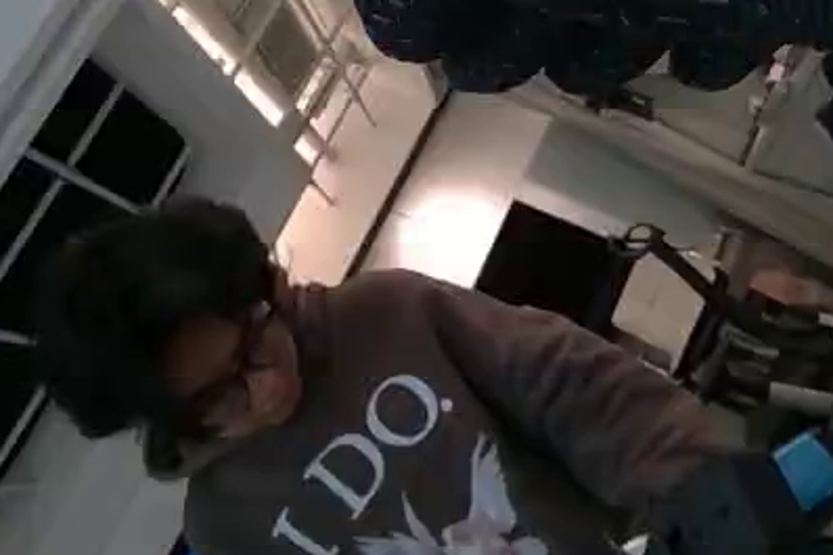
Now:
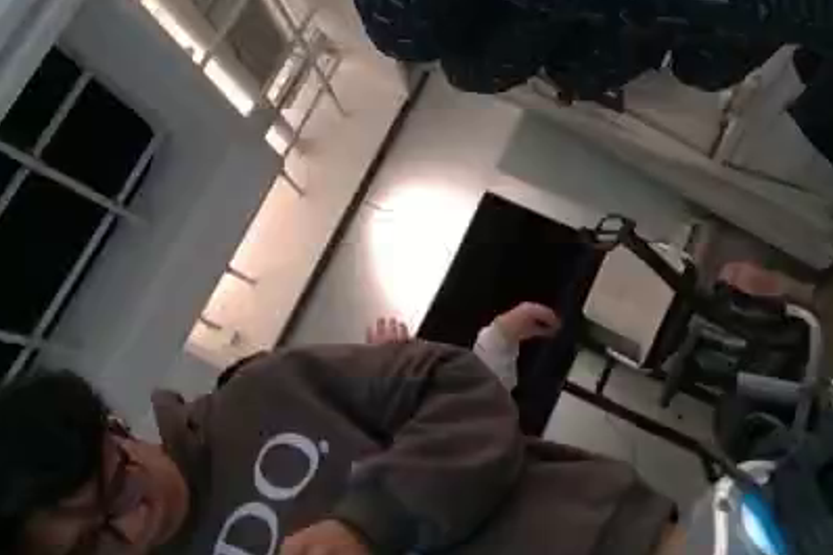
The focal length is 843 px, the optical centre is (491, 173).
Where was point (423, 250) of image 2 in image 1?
[452, 259]
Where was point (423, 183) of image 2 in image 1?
[452, 191]
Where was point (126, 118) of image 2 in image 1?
[159, 128]
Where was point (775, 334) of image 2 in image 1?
[808, 343]
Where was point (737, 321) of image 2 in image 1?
[769, 330]
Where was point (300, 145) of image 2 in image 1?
[329, 154]
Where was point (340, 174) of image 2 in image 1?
[369, 183]
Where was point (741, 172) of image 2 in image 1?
[773, 180]
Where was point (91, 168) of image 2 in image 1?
[124, 179]
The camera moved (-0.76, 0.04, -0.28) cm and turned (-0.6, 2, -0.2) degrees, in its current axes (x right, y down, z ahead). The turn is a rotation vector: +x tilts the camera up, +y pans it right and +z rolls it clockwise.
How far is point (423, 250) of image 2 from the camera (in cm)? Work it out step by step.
In image 1: (452, 259)
Lens distortion: small
Without the rotation = (452, 259) rotated by (0.6, -2, 0.2) degrees = (422, 250)
Parallax in x = 422 - 423 = -1 px, too small to triangulate
Depth: about 466.5 cm
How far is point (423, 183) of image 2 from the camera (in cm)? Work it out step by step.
In image 1: (452, 191)
Lens distortion: small
Without the rotation = (452, 191) rotated by (0.6, -2, 0.2) degrees = (422, 182)
Parallax in x = 422 - 423 = -1 px, too small to triangulate
Depth: about 477.1 cm
